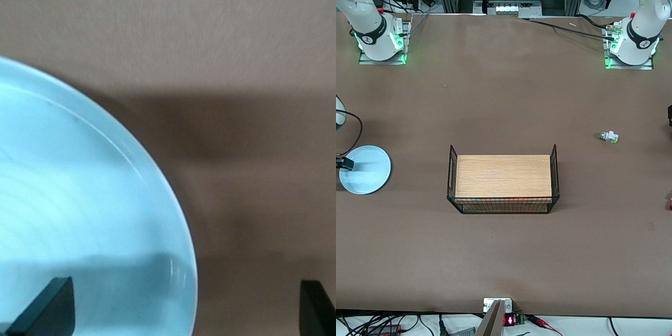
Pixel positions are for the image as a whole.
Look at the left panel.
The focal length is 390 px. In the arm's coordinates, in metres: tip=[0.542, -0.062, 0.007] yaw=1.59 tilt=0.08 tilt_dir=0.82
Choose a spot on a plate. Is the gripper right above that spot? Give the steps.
Plate: at (11, 207)
Going straight down, the gripper lands at: (190, 285)
Error right in the picture ≈ -0.072 m
Error up in the picture ≈ 0.035 m
Picture right, in the arm's axes = (cos(yaw), sin(yaw)) = (cos(1.59), sin(1.59)) = (-0.019, 1.000)
Picture up, in the arm's axes = (-sin(yaw), cos(yaw)) = (-1.000, -0.019)
Move = error right × picture right + error up × picture up = -0.072 × (-0.019, 1.000) + 0.035 × (-1.000, -0.019) = (-0.034, -0.073) m
Target = tip + move = (0.542, -0.062) + (-0.034, -0.073) = (0.508, -0.135) m
Distance to move = √((-0.034)² + (-0.073)²) = 0.081 m
Lined up (within 0.02 m)? 0.081 ≥ 0.02, so no
